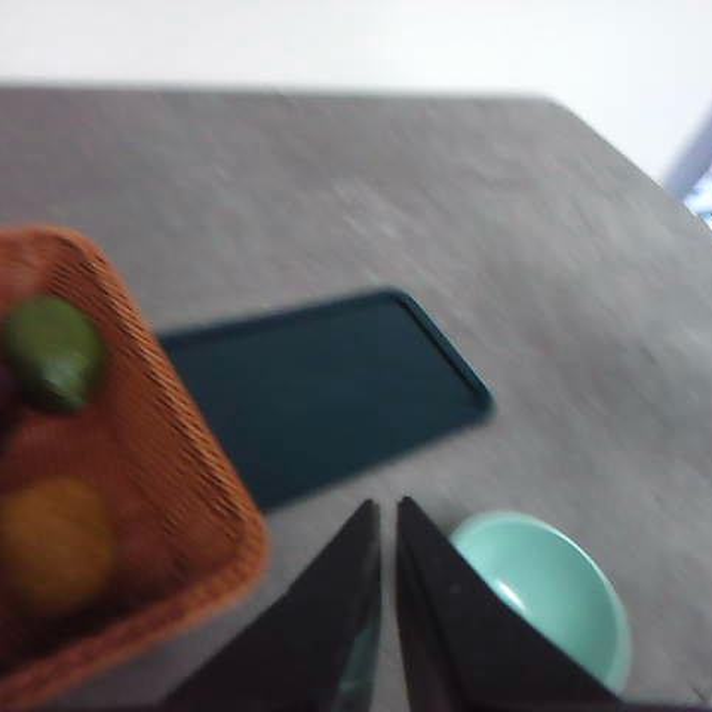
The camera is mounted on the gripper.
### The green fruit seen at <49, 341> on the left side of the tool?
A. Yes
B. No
A.

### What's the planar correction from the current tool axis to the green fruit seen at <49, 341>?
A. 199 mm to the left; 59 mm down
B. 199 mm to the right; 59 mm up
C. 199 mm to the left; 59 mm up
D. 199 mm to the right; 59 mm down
A.

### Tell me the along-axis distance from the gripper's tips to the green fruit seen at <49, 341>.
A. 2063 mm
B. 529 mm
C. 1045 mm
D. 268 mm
D.

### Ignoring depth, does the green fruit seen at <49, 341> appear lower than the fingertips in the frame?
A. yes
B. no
B.

